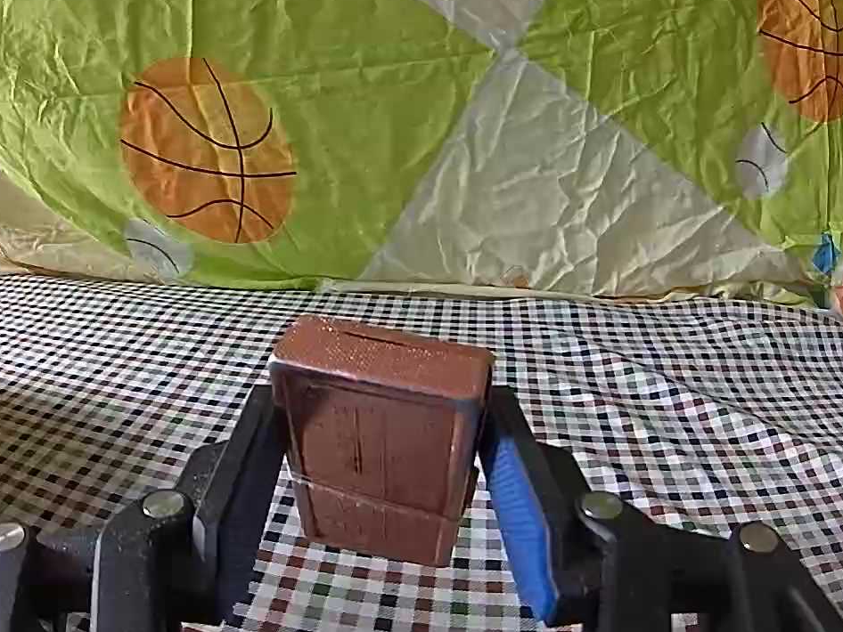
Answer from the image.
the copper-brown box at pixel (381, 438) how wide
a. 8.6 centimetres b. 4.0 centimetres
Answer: b
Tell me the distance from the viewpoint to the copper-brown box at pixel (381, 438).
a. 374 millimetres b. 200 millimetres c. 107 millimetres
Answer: c
